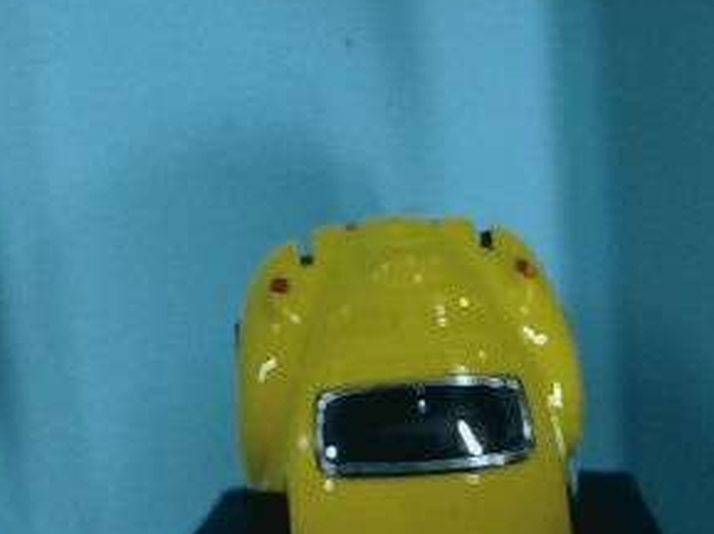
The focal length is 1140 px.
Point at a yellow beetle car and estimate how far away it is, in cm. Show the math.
Position in the image: (411, 396)
Endpoints: (245, 468), (569, 468)
Span in the image = 569 - 245 = 324 px
Actual span ≈ 4.4 cm
Distance from the camera = focal length · actual span / span in the image = 1140 · 4.4 / 324 = 15.5 cm
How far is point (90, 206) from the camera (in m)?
0.200
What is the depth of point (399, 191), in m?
0.200
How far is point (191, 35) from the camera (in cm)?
19.5
